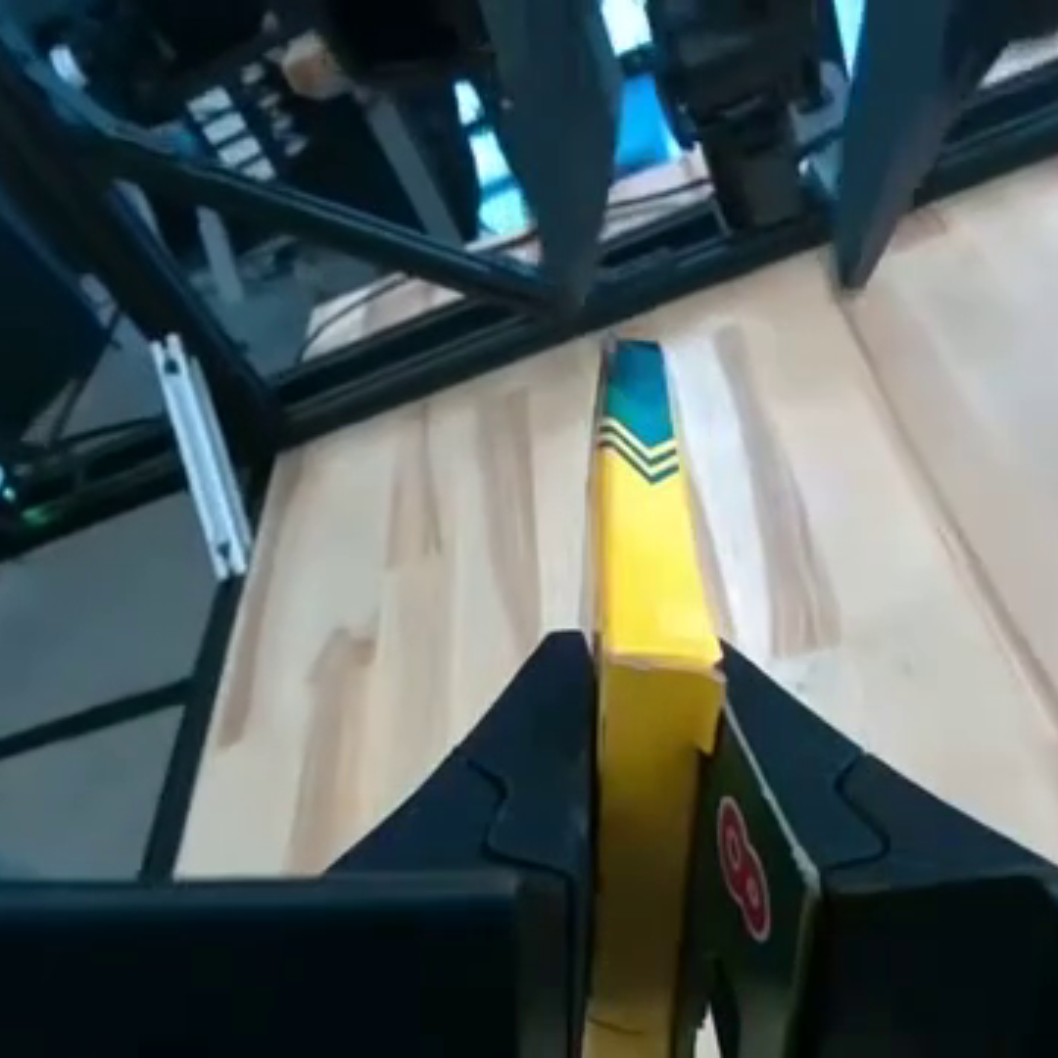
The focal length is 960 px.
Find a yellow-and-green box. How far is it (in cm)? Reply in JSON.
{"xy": [645, 574], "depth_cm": 9.6}
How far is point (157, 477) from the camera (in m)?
0.681
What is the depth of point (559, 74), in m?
0.159
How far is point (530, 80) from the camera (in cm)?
16.0
